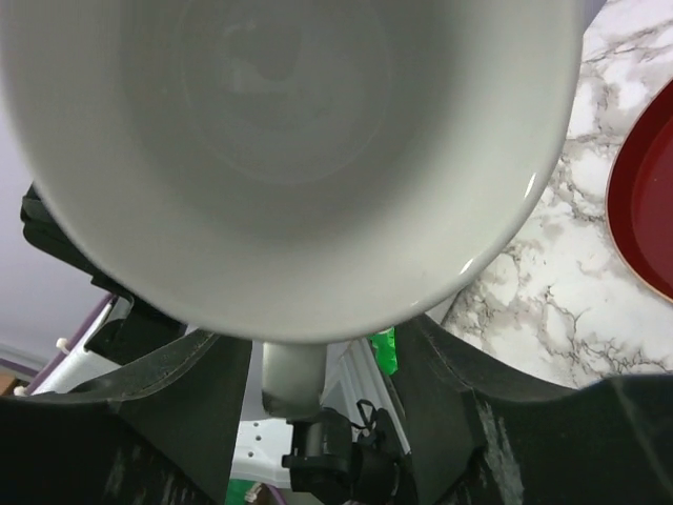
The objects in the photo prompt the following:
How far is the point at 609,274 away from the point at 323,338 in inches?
15.92

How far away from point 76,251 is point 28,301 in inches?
19.30

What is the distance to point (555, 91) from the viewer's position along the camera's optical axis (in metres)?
0.069

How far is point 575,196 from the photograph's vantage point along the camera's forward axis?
0.465m

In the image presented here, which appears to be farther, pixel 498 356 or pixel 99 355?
pixel 498 356

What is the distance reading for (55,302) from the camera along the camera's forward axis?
0.645 meters

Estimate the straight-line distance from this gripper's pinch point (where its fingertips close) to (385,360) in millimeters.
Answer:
415

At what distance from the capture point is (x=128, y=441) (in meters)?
0.061

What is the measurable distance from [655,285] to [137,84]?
380 millimetres

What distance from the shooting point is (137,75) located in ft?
0.287

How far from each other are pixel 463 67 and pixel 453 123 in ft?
0.036

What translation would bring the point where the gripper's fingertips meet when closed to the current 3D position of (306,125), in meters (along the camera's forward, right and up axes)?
(-0.038, -0.003, 0.054)

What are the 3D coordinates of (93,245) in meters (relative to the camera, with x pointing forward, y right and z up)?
(0.068, -0.041, 0.002)

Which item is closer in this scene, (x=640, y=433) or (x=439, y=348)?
(x=640, y=433)

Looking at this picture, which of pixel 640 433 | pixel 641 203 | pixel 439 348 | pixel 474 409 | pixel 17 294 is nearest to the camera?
pixel 640 433

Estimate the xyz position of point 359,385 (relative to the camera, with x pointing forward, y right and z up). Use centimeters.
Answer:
(68.3, 3.3, -21.6)

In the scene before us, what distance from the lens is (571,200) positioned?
468mm

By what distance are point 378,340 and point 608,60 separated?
1.528 feet

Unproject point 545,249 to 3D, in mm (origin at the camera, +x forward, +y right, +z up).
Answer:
(470, 235, 6)

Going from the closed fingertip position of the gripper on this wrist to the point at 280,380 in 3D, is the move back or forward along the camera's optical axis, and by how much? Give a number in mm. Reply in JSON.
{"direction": "back", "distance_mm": 51}

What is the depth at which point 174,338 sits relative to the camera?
0.301 m

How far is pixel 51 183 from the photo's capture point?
6.6 centimetres

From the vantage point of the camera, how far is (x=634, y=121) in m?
0.441

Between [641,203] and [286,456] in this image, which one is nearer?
[641,203]

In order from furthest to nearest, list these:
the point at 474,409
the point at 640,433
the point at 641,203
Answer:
the point at 641,203 → the point at 474,409 → the point at 640,433

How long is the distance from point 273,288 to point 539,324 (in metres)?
0.418

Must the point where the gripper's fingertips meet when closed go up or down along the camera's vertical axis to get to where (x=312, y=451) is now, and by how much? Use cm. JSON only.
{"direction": "down", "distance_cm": 18.7}
